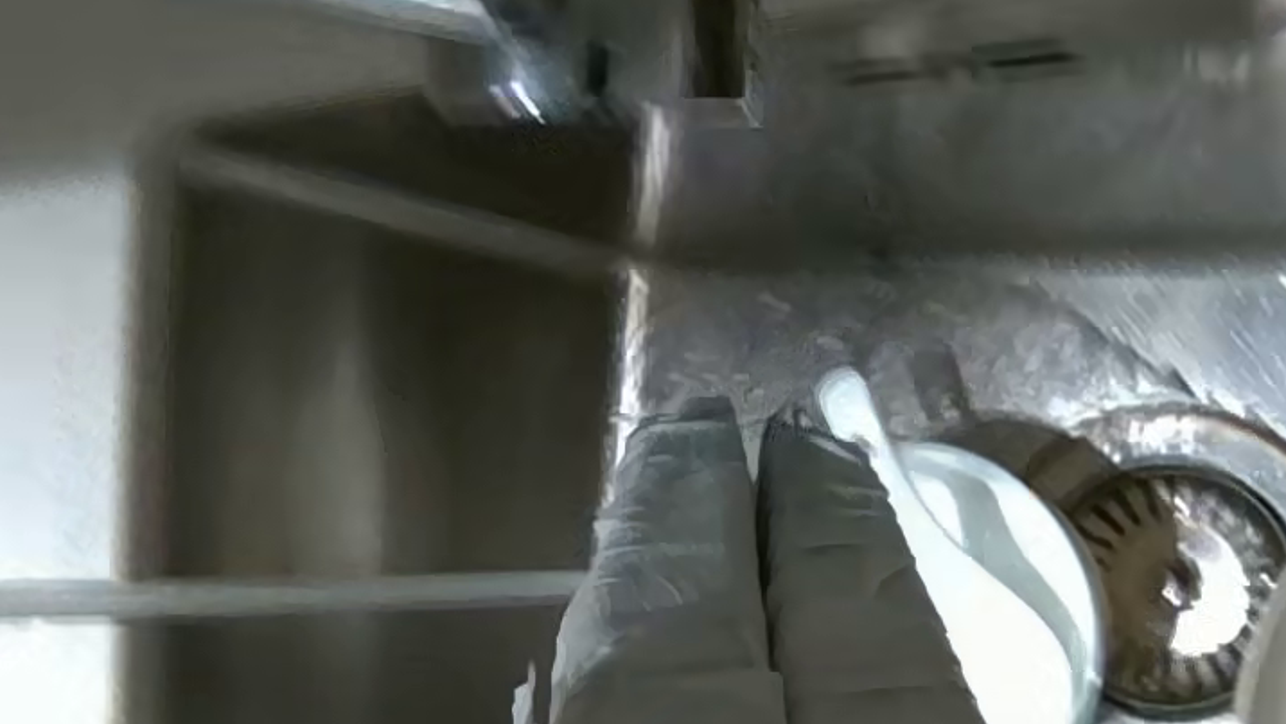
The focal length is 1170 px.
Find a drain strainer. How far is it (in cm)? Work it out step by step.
Location: (1189, 543)
Edges: (1168, 467), (1217, 710)
Size in the image = sqrt((1217 - 1168)^2 + (710 - 467)^2) = 248 px
Real size: about 7.5 cm
Distance = focal length * real size / size in the image = 1170 * 7.5 / 248 = 35.4 cm
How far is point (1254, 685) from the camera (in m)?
0.323
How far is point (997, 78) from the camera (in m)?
0.231
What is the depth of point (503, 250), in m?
0.453
